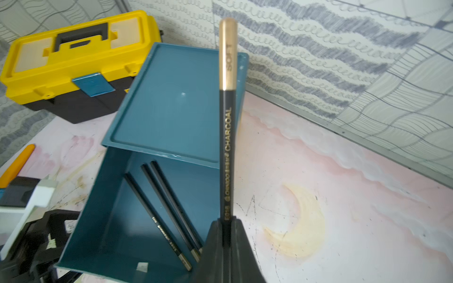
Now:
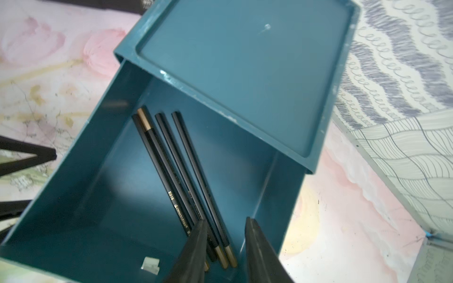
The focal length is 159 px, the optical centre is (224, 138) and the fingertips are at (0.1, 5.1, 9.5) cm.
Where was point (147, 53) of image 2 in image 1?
[118, 139]
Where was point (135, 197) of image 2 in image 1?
[134, 229]
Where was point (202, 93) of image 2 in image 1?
[155, 150]
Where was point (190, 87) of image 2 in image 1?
[148, 148]
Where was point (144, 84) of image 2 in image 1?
[129, 155]
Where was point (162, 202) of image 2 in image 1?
[153, 229]
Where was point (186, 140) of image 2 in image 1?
[160, 180]
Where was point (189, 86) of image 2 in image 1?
[147, 148]
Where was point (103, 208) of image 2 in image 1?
[116, 240]
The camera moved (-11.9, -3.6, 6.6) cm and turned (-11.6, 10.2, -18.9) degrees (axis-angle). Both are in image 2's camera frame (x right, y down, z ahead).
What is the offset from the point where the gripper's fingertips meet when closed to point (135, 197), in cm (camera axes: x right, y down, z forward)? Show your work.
Match in image 1: (134, 229)
Lens distortion: small
Corrected for the turn = (134, 229) rotated by (11.6, -10.2, 18.9) degrees = (79, 161)
Disparity in x = 79 - 135 = -56 px
Pixels from centre = 79 - 224 = -145 px
Depth = (focal length * move right - pixels from centre * move ahead) / disparity = (159 * (-11.9) - (-145) * 6.6) / (-56) = (-1892.1 - (-957)) / (-56) = -935.1 / (-56) = 16.7 cm
Right of the camera: about -9.4 cm
Down from the camera: about 5.9 cm
From the fingertips = (right, down, depth) - fingertips = (-9.4, 5.9, 16.7) - (0.1, 5.1, 9.5) = (-9.5, 0.8, 7.2) cm
Is that point where the fingertips would close? no
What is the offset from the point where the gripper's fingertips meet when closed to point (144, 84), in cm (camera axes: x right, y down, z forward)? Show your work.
Match in image 1: (129, 155)
Lens distortion: small
Corrected for the turn = (129, 155) rotated by (11.6, -10.2, 18.9) degrees = (89, 81)
Disparity in x = 89 - 144 = -55 px
Pixels from centre = 89 - 224 = -135 px
Depth = (focal length * move right - pixels from centre * move ahead) / disparity = (159 * (-11.9) - (-135) * 6.6) / (-55) = (-1892.1 - (-891)) / (-55) = -1001.1 / (-55) = 18.2 cm
Right of the camera: about -9.2 cm
Down from the camera: about -5.8 cm
From the fingertips = (right, down, depth) - fingertips = (-9.2, -5.8, 18.2) - (0.1, 5.1, 9.5) = (-9.3, -10.9, 8.7) cm
Is that point where the fingertips would close? no
